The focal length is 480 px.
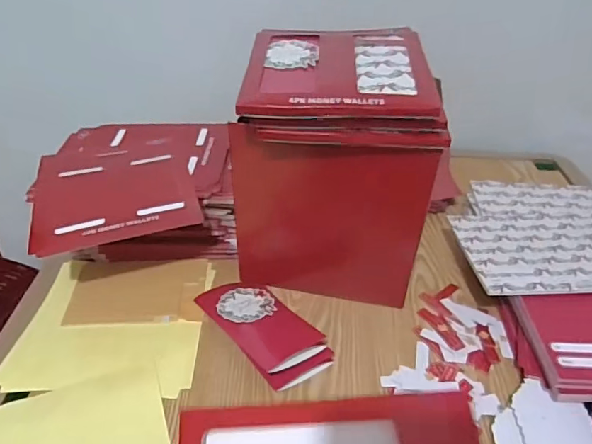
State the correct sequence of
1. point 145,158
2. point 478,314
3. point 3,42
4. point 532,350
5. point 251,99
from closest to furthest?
point 251,99 → point 532,350 → point 478,314 → point 145,158 → point 3,42

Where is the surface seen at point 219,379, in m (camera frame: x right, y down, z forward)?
(-0.085, 0.177, 0.528)

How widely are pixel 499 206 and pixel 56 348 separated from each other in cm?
62.8

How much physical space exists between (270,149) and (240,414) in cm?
26.8

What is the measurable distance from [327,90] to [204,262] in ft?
1.04

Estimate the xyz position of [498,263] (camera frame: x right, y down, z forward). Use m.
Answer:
(0.256, 0.053, 0.604)

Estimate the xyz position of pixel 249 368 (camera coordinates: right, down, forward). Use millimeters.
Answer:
(-53, 168, 540)

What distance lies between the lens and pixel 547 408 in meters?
0.49

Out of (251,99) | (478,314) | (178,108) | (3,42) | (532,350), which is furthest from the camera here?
(178,108)

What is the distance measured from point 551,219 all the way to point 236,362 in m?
0.48

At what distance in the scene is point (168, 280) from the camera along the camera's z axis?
2.125 feet

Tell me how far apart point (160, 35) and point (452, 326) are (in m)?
0.79

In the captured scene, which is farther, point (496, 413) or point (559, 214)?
point (559, 214)

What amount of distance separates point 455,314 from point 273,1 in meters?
0.87

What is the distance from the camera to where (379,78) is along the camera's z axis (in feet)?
1.58

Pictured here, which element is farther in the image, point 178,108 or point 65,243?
point 178,108

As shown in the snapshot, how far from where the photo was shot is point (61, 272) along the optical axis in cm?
64.4

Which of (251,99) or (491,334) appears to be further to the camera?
(491,334)

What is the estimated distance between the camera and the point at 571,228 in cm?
66.4

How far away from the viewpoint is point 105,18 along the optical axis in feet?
3.05

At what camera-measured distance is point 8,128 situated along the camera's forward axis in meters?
0.97

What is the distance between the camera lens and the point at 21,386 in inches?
20.25

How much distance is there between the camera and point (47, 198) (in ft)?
1.98
